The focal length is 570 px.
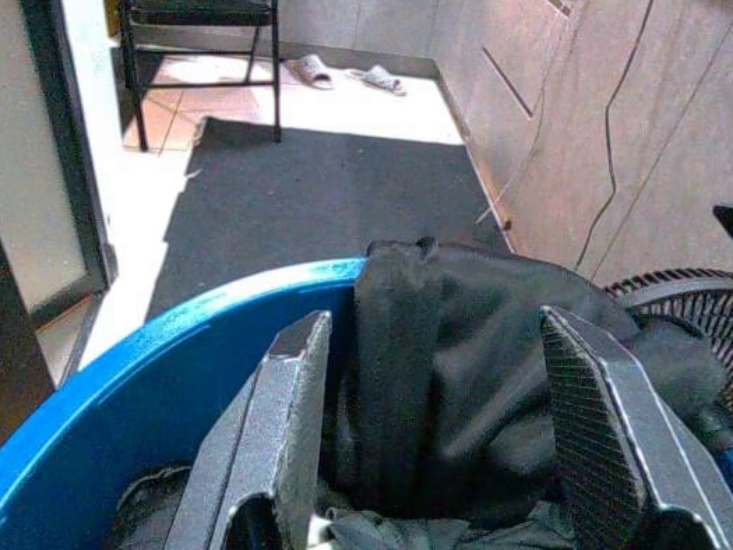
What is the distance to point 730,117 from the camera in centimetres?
78.4

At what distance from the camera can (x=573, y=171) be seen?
46.10 inches

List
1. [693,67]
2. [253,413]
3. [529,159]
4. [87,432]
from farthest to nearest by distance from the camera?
1. [529,159]
2. [693,67]
3. [87,432]
4. [253,413]

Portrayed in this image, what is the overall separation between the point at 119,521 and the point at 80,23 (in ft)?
3.033

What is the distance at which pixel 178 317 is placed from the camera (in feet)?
0.722

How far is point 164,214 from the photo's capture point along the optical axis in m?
1.304

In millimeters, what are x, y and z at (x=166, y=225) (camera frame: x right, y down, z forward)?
(-451, -112, 1277)

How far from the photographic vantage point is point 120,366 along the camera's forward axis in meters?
0.198

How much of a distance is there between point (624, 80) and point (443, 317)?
97.7 centimetres

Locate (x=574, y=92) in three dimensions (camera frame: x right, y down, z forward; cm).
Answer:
(43.6, -38.3, 118.5)

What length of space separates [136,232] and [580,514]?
1.281m

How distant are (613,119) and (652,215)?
0.746ft

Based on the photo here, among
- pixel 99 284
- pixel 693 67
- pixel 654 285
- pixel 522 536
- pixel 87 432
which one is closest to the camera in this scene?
pixel 87 432

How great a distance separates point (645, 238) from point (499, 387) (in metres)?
0.823

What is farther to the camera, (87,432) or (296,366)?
(87,432)

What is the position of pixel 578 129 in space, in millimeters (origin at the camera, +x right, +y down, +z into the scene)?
(434, -299, 1159)

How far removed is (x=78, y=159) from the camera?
3.093 ft

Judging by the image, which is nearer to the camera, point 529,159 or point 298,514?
point 298,514

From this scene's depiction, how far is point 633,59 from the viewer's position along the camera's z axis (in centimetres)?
100.5

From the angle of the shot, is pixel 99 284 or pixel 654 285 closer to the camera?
pixel 654 285

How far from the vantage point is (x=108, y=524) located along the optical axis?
0.207 meters

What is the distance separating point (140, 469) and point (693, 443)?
7.87 inches

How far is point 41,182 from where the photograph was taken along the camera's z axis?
0.885 metres
